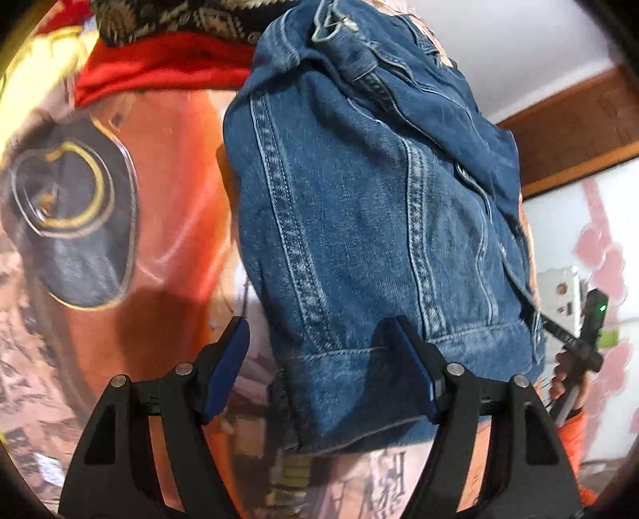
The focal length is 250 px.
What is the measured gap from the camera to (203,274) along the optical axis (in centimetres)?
12.4

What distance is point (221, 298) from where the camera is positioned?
0.411 feet

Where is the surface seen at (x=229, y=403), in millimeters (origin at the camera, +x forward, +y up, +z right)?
(111, -79, -50)

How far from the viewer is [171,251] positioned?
11.8 centimetres

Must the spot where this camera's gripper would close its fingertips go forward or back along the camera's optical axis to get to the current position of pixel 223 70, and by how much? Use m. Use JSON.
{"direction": "forward", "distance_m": 0.022}

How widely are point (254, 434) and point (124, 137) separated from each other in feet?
0.664

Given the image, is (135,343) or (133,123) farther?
(133,123)

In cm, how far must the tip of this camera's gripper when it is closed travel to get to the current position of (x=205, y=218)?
8.9

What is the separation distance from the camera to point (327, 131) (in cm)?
12.5

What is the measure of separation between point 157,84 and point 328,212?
18.4 cm

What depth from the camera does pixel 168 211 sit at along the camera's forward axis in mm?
122

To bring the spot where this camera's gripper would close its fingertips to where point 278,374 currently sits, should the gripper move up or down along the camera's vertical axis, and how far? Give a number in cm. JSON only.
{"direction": "down", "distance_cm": 2.8}

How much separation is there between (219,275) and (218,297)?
0.47 inches

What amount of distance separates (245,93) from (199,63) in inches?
3.50

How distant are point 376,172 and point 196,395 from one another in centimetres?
12.6

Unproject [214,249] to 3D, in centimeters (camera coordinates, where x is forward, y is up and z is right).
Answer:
(13.0, 0.5, -6.0)

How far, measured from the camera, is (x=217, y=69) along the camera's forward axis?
0.491 ft

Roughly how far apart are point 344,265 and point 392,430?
0.088 metres

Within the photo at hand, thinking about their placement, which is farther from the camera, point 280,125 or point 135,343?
point 280,125

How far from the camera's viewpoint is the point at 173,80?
136 millimetres

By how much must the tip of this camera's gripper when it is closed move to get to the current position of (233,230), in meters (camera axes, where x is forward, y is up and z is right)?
(0.007, 0.051, -0.051)

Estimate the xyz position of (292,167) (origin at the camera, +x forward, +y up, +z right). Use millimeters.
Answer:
(120, 46, -14)

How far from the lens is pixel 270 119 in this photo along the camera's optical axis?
0.400 ft

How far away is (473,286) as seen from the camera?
0.400 feet
